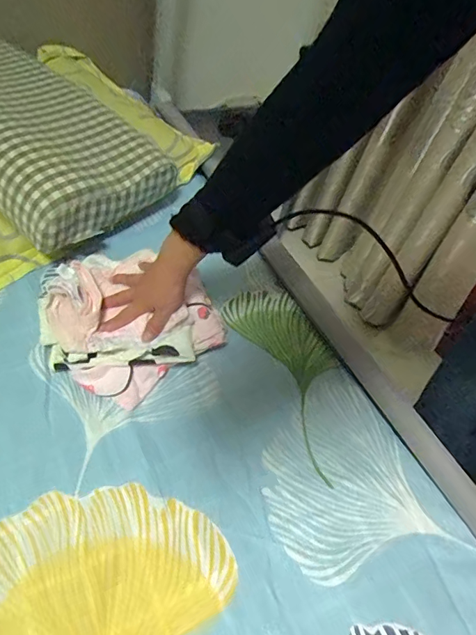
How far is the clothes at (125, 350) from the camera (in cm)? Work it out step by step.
Opposite edges: (40, 331), (226, 331)
Physical span ≈ 27.0 cm
Span in the image = 226 − 40 = 186 px
Focal length ≈ 430 px
Distance = focal length × physical span ÷ span in the image = 430 × 27.0 ÷ 186 = 62.4 cm
